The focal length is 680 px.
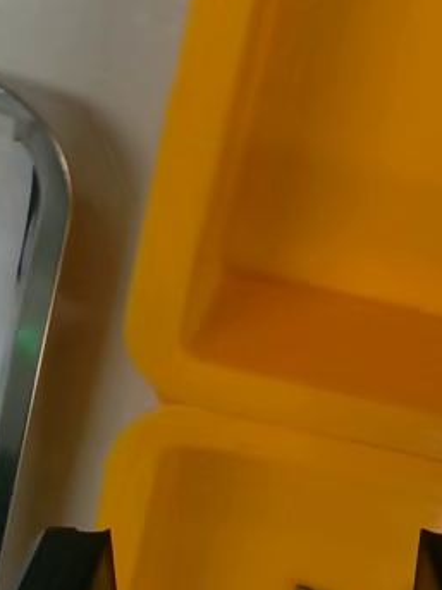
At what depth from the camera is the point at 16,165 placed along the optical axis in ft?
0.811

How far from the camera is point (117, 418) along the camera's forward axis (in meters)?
0.306

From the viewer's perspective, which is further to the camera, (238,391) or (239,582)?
(239,582)

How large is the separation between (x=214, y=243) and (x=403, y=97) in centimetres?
8.6

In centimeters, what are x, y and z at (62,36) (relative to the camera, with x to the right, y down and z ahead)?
(-5.7, -9.2, 23.9)

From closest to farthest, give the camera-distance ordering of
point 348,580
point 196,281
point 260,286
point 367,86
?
point 196,281
point 367,86
point 260,286
point 348,580

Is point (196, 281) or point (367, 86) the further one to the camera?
point (367, 86)

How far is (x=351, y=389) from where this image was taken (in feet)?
0.696

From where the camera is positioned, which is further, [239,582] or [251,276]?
[239,582]

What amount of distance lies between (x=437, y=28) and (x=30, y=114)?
5.47 inches

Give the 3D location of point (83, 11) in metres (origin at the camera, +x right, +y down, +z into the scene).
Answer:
(-0.049, -0.100, 0.234)

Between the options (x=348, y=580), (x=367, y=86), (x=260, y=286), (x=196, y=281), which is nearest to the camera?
(x=196, y=281)

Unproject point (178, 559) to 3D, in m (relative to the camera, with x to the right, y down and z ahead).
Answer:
(-0.019, 0.121, 0.327)

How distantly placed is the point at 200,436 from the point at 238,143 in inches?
4.03

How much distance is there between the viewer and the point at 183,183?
18.6 cm

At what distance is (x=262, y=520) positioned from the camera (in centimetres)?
31.3

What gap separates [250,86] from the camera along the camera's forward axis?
9.21 inches

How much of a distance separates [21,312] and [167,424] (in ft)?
0.233

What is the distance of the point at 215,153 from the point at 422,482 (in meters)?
0.123

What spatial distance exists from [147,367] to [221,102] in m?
0.083

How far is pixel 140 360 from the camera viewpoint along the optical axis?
210 mm

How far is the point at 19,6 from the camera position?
0.236m

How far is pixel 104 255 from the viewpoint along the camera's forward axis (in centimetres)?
27.3
